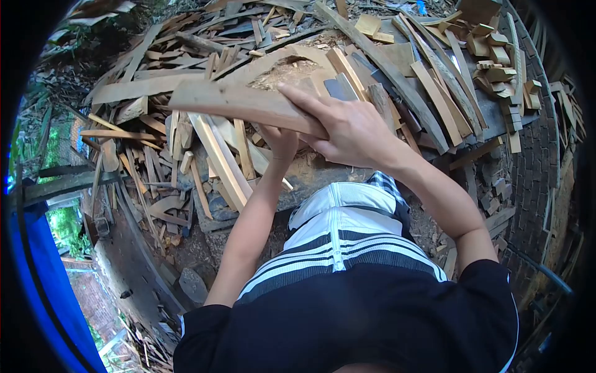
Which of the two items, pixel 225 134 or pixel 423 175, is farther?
pixel 225 134

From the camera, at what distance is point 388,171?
22.0 cm

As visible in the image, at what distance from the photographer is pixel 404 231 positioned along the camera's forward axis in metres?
0.37

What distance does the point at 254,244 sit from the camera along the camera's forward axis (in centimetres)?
31.6

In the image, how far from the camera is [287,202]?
2.339ft

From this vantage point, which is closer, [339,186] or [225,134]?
[339,186]

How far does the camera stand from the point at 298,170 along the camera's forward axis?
695 mm

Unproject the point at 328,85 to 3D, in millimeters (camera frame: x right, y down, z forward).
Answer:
(97, -346, 579)

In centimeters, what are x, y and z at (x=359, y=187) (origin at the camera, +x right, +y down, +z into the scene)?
(13.0, 0.2, 40.0)

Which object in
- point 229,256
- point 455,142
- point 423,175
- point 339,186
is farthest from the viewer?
point 455,142

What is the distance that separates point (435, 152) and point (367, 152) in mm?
575

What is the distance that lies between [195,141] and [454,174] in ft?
5.54

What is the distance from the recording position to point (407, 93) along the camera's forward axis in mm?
506

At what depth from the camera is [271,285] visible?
0.18 meters

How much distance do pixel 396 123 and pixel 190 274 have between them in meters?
1.80

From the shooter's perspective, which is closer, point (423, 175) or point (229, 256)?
point (423, 175)

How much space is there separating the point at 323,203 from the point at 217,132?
0.48 meters

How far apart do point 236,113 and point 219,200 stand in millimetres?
623

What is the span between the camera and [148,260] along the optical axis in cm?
144.8

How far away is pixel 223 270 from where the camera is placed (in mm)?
278

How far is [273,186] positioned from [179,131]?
2.059 feet

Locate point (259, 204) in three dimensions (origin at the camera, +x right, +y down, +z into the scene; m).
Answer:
(-0.071, 0.030, 0.329)

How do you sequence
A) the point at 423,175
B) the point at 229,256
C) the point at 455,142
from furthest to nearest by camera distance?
the point at 455,142 → the point at 229,256 → the point at 423,175
